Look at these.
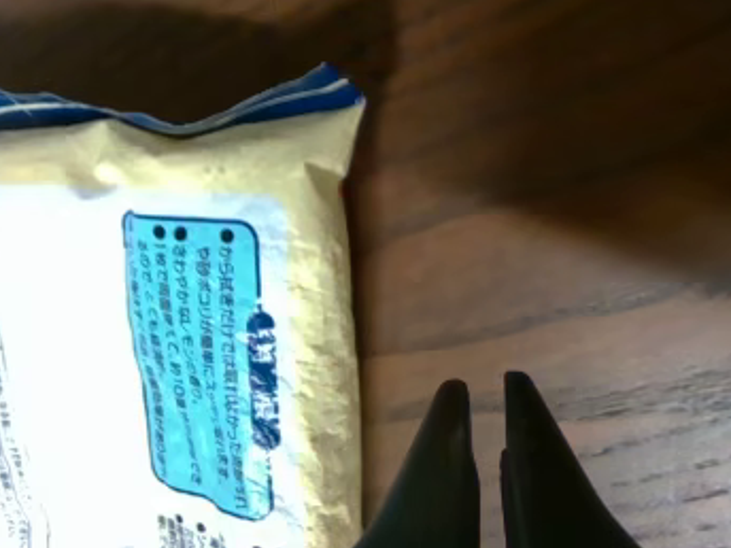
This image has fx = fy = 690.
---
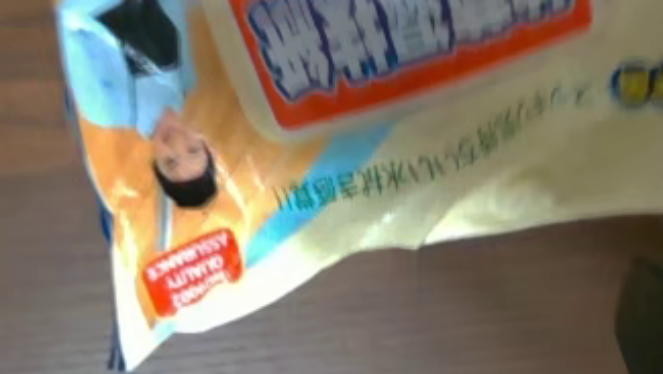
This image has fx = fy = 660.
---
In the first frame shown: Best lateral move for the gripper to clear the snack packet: right.
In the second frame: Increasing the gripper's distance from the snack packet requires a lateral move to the left.
